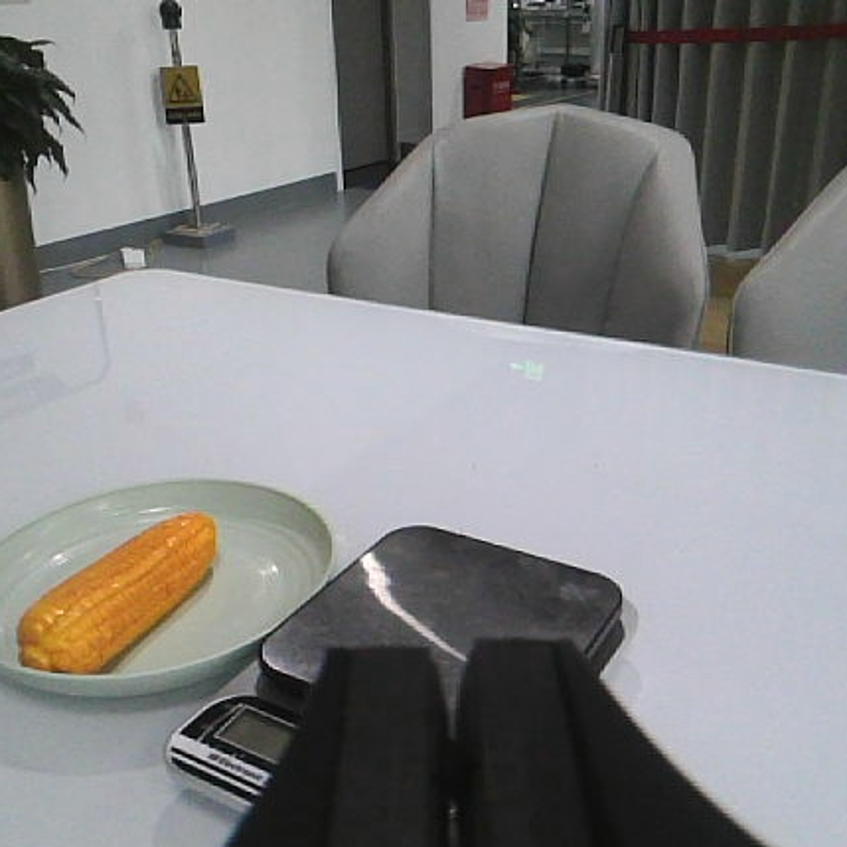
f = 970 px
Q1. The plate at [273, 561] is the destination. Which way should the scale at [441, 591] be pushed: left or right?
(a) right
(b) left
A1. b

Q2. Would a person carrying the corn over to the plate at [273, 561] have to move it toward the right or the left side of the photo?
(a) right
(b) left
A2. a

Q3. Is the corn narrower than a width of 4 inches?
(a) Yes
(b) No
A3. a

